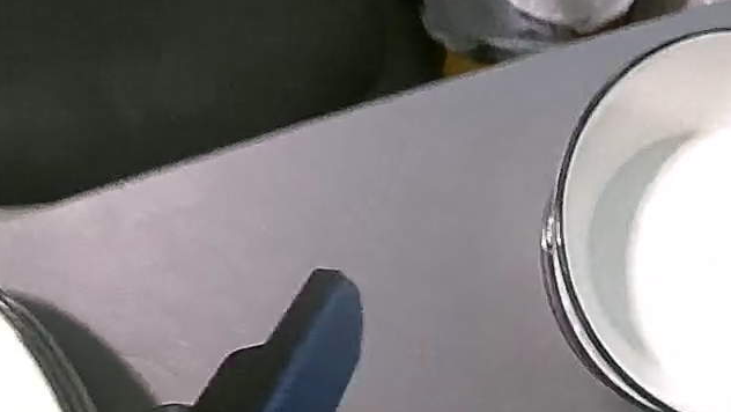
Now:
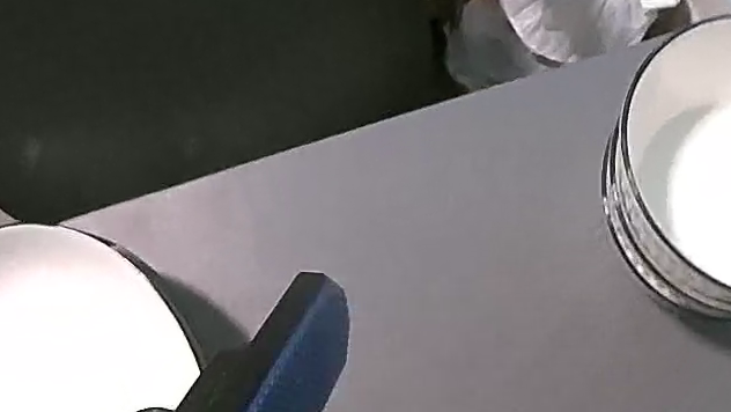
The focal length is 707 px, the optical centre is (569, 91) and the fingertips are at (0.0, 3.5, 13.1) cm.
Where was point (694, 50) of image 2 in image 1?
[671, 72]
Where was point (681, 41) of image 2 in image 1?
[657, 60]
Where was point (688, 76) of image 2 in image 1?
[664, 101]
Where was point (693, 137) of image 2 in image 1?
[663, 159]
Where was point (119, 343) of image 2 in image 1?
out of view
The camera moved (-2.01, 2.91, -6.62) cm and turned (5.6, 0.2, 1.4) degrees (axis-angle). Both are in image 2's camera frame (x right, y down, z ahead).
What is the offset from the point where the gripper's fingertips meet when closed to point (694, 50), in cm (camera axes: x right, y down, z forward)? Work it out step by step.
Match in image 1: (671, 72)
Lens distortion: small
Corrected for the turn = (671, 72) rotated by (-5.6, -0.2, -1.4) degrees = (669, 139)
Parallax in y = 139 - 50 = 89 px
Pixels from centre = 139 - 91 = 48 px
Depth = (focal length * move down - pixels from centre * move ahead) / parallax = (707 * 2.91 - 48 * (-6.62)) / 89 = (2057.37 - (-317.76)) / 89 = 2375.13 / 89 = 26.7 cm
Right of the camera = (x - centre x) * depth / focal length = (694 - 569) * 26.7 / 707 = 4.7 cm
Down from the camera = (y - centre y) * depth / focal length = (50 - 91) * 26.7 / 707 = -1.5 cm
Offset = (right, down, depth) - fingertips = (4.7, -1.5, 26.7) - (0.0, 3.5, 13.1) = (4.7, -5.0, 13.6) cm
Is that point where the fingertips would close? no
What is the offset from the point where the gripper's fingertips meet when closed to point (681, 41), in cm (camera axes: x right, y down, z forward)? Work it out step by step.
Match in image 1: (657, 60)
Lens distortion: small
Corrected for the turn = (657, 60) rotated by (-5.6, -0.2, -1.4) degrees = (655, 127)
Parallax in y = 127 - 41 = 86 px
Pixels from centre = 127 - 91 = 36 px
Depth = (focal length * move down - pixels from centre * move ahead) / parallax = (707 * 2.91 - 36 * (-6.62)) / 86 = (2057.37 - (-238.32)) / 86 = 2295.69 / 86 = 26.7 cm
Right of the camera = (x - centre x) * depth / focal length = (681 - 569) * 26.7 / 707 = 4.2 cm
Down from the camera = (y - centre y) * depth / focal length = (41 - 91) * 26.7 / 707 = -1.9 cm
Offset = (right, down, depth) - fingertips = (4.2, -1.9, 26.7) - (0.0, 3.5, 13.1) = (4.2, -5.4, 13.6) cm
Is that point where the fingertips would close? no
